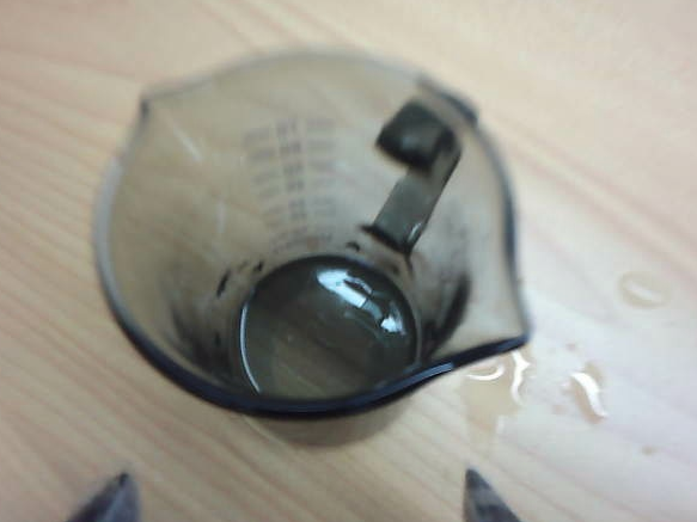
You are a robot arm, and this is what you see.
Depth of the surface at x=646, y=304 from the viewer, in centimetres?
around 13.8 centimeters

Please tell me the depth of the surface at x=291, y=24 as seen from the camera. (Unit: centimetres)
around 17.6 centimeters

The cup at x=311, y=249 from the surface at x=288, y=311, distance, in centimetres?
around 1.7 centimeters

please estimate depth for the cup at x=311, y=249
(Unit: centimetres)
around 14.1 centimeters

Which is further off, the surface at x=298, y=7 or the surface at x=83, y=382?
the surface at x=298, y=7

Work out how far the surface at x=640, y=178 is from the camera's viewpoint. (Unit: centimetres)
around 15.3 centimeters

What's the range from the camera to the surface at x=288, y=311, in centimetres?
around 13.6 centimeters

